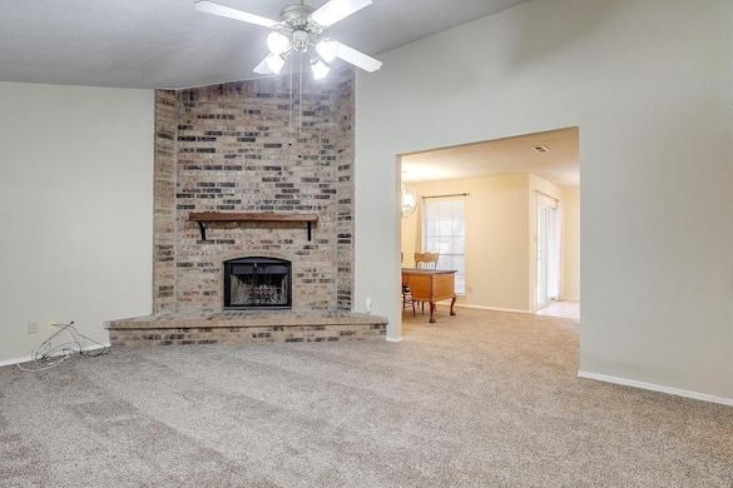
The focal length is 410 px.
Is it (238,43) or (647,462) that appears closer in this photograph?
(647,462)

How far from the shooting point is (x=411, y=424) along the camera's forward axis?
2347 mm

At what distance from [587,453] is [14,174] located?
16.3ft

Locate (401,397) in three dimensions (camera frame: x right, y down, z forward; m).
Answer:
(0.24, 1.05, 2.77)

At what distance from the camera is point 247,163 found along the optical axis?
468 centimetres

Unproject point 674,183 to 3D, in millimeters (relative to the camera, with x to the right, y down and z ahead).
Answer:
(2131, -419, 2863)

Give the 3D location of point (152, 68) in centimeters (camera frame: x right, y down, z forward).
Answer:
(-207, -170, 392)

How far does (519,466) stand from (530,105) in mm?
2741

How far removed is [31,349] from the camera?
376cm

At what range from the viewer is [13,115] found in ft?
12.3

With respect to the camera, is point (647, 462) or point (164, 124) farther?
point (164, 124)

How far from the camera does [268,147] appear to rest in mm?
4712

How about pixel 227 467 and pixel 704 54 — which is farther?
pixel 704 54

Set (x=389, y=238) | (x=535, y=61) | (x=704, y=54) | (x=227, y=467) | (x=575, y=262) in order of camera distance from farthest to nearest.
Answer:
(x=575, y=262), (x=389, y=238), (x=535, y=61), (x=704, y=54), (x=227, y=467)

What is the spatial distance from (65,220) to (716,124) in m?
5.44

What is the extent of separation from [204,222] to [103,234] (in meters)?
1.00

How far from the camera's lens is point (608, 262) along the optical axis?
3.12 meters

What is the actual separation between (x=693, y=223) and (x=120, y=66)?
4872mm

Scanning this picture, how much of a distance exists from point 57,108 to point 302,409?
12.5 feet

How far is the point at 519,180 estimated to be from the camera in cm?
677

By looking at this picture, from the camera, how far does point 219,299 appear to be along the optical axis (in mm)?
4656

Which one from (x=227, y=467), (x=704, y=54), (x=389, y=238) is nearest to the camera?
(x=227, y=467)

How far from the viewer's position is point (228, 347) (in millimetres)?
4055
